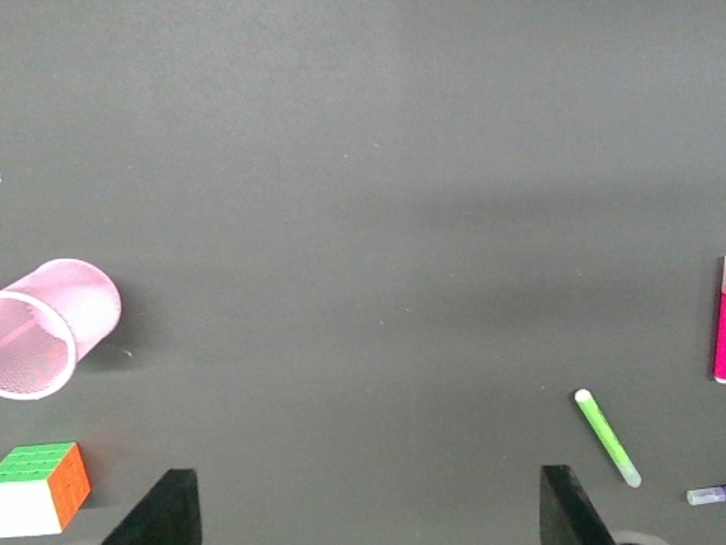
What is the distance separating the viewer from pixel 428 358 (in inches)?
22.12

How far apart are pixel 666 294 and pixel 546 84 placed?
231mm

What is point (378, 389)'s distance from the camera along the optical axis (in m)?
0.57

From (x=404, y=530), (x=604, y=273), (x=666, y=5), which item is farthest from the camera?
(x=404, y=530)

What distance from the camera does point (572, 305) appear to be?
54.1 cm

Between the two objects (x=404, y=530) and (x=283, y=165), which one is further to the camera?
(x=404, y=530)

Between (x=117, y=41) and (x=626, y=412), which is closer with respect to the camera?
(x=117, y=41)

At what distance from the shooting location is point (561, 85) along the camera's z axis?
479mm

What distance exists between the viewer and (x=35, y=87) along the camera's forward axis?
0.49 m

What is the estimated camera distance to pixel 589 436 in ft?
1.92

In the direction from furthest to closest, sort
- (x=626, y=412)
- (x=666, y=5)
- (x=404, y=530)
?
1. (x=404, y=530)
2. (x=626, y=412)
3. (x=666, y=5)

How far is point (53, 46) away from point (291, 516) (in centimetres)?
49.1

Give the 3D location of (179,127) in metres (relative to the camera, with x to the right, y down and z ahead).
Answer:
(-0.151, -0.119, 0.500)

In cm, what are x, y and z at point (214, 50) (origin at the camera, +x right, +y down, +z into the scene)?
(-11.8, -17.6, 47.9)

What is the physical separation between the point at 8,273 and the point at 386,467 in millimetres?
399

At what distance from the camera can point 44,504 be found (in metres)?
0.55

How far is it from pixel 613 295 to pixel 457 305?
0.15 meters

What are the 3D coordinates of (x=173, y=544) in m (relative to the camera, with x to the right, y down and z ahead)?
(-0.044, 0.063, 0.138)

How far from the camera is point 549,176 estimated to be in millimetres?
504

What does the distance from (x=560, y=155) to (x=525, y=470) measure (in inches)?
12.85

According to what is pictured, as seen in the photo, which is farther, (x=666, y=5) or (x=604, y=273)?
(x=604, y=273)

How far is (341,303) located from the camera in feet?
1.79

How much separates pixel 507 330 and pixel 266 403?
0.24 metres
